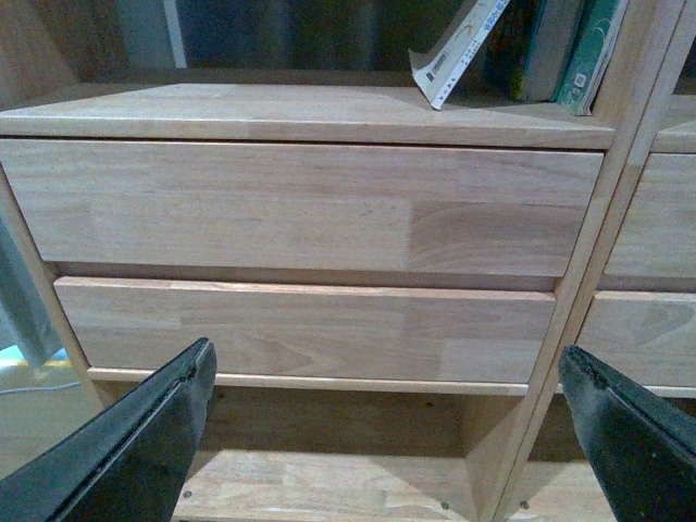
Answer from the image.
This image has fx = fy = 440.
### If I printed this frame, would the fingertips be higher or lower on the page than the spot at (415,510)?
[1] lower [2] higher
2

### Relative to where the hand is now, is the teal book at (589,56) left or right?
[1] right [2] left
1

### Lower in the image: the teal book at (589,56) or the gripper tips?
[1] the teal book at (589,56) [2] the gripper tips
2

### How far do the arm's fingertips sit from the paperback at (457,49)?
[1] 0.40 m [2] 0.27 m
1

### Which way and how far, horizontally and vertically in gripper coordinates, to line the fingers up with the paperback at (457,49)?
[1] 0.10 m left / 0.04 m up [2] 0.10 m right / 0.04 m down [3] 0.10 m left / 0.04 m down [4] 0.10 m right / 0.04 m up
4

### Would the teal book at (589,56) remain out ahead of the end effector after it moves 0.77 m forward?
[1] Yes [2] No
2

